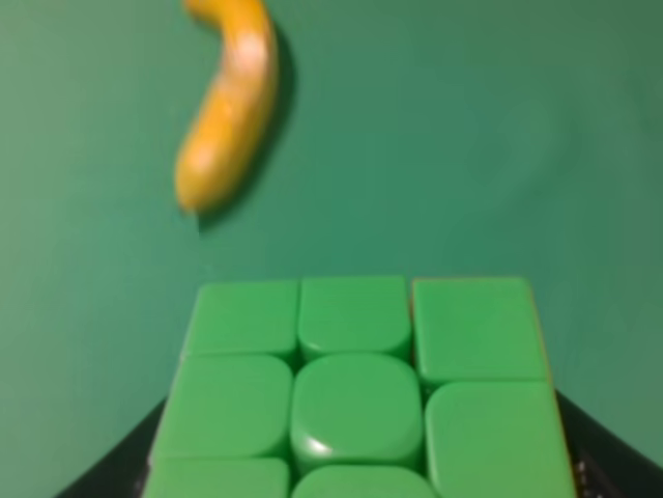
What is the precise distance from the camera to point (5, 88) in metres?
0.368

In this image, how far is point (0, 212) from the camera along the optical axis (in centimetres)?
33.2

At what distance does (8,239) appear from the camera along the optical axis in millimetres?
325
